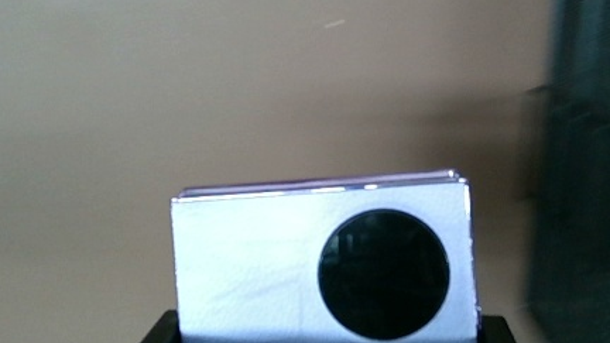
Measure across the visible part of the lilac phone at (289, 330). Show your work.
Actual size ≈ 7.3 cm
Edge pixels: (184, 338), (477, 318)
Size in the image = sqrt((477 - 184)^2 + (338 - 318)^2) = 294 px
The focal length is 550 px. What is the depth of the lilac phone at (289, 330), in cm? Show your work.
Distance = focal length * actual size / size in the image = 550 * 7.3 / 294 = 13.7 cm
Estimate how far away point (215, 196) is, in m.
0.136
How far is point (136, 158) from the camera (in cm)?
41.1
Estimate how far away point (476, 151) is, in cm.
43.7
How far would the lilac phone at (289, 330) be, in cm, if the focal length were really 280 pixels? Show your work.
Distance = focal length * actual size / size in the image = 280 * 7.3 / 294 = 7.0 cm
